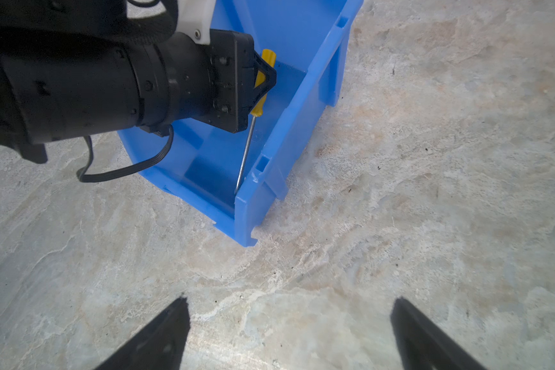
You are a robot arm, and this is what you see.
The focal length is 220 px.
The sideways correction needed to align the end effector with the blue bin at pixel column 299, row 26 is 1.1 cm to the right.
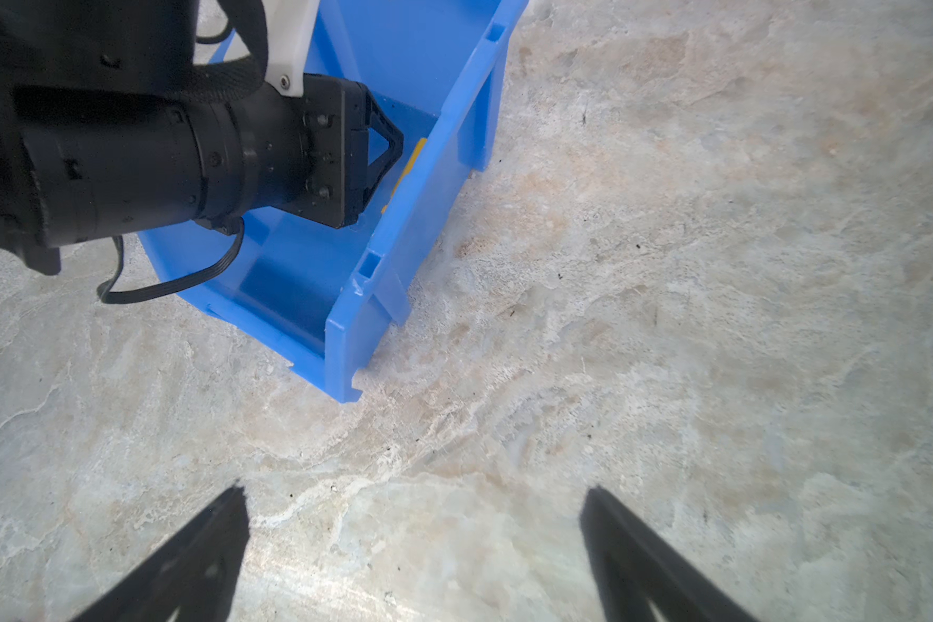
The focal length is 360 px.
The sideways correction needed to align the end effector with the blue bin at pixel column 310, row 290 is 8.4 cm to the left.
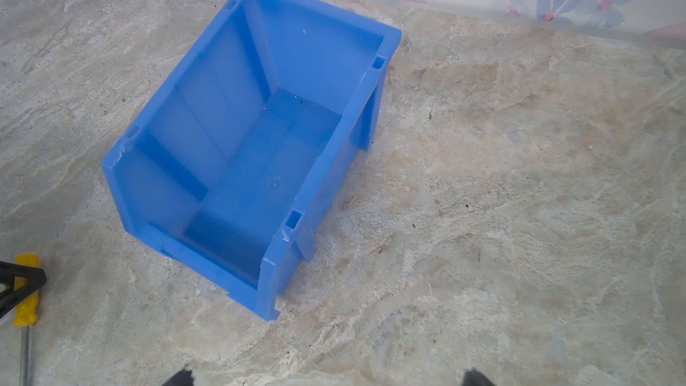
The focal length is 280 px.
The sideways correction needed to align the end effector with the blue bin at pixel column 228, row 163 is 11.5 cm to the left.
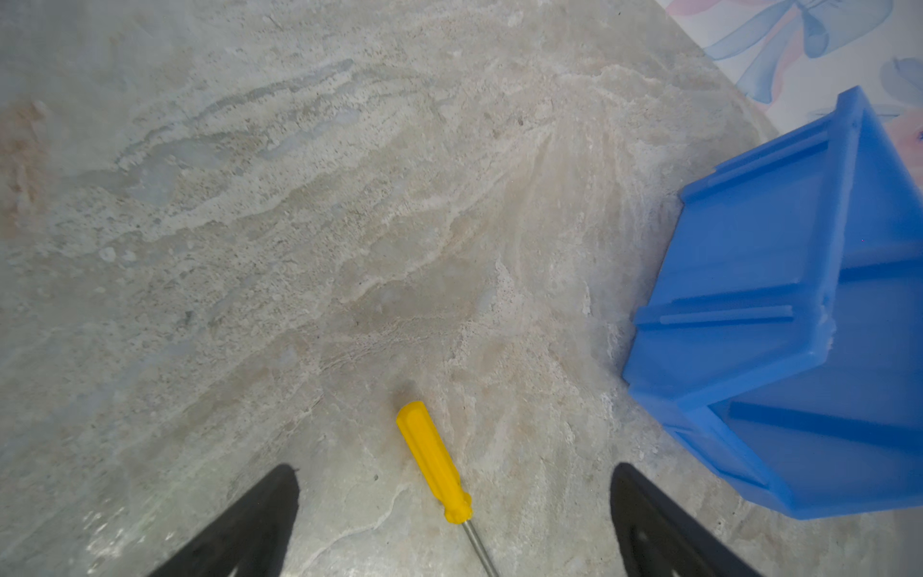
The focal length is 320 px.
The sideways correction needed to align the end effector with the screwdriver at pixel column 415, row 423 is 2.0 cm to the left.
